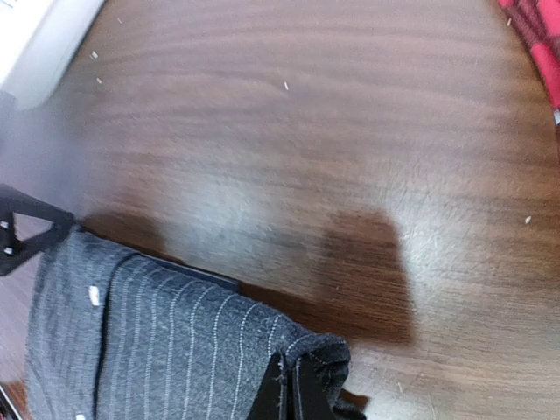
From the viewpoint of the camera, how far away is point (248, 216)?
0.159 metres

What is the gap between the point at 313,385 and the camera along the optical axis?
70 mm

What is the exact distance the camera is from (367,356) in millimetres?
127

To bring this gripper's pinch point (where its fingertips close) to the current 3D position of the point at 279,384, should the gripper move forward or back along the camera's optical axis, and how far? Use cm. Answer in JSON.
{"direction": "back", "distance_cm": 2.1}

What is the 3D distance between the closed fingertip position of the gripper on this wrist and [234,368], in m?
0.043

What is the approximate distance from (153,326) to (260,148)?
115mm

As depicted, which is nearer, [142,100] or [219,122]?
[219,122]

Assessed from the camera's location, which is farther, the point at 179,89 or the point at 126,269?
the point at 179,89

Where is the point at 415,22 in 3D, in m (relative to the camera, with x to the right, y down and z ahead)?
(0.078, -0.111, 0.142)

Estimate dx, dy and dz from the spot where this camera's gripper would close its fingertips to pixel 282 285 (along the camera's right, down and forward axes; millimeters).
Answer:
(-3, -16, 55)

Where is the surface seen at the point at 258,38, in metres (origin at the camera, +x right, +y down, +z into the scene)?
(-0.017, -0.113, 0.176)

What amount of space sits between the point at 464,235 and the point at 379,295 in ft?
0.161

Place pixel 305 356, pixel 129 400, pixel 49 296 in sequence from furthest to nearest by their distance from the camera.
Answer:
pixel 49 296 > pixel 129 400 > pixel 305 356

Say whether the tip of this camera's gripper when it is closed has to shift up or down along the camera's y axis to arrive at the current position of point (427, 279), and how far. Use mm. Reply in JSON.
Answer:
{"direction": "up", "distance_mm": 22}

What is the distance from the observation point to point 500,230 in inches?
4.48

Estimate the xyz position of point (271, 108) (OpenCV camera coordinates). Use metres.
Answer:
(-0.007, -0.057, 0.164)

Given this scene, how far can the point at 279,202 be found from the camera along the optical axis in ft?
0.504

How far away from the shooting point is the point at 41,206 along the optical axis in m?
0.180

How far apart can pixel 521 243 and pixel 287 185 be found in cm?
12.3

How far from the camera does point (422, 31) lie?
140 millimetres

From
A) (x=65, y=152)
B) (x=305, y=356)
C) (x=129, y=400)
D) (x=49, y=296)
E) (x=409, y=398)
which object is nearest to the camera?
(x=305, y=356)

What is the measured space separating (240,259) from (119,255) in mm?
79

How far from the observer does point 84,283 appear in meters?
0.165

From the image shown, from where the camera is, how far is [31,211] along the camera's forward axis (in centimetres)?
17.1

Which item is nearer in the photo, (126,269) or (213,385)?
(213,385)

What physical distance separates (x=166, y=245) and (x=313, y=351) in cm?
11.7

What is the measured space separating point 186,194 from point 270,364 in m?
0.123
